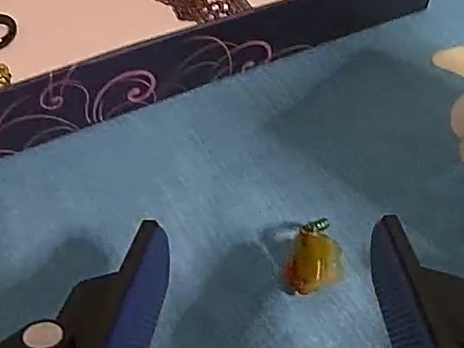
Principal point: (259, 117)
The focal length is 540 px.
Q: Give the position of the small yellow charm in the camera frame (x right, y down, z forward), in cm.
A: 1.3, 4.8, 14.5
